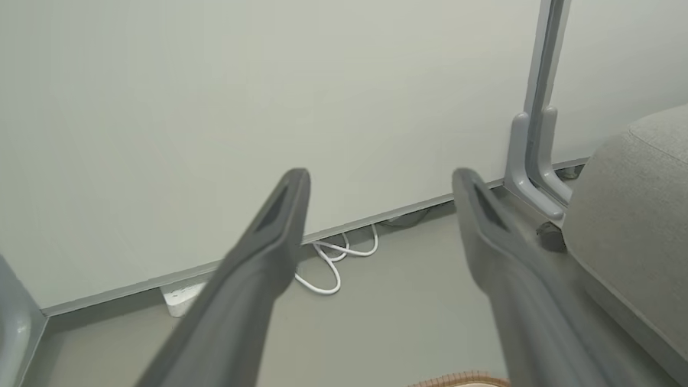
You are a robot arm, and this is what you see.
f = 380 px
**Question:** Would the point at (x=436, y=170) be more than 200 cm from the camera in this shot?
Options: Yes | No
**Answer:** No

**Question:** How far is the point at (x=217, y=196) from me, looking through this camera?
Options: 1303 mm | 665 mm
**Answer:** 665 mm

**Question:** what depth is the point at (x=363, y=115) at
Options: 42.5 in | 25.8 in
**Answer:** 25.8 in

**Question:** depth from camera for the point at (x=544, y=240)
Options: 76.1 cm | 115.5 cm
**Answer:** 76.1 cm

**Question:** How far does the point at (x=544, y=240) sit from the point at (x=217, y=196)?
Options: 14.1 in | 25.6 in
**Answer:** 25.6 in

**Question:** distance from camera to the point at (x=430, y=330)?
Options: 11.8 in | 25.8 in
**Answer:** 25.8 in

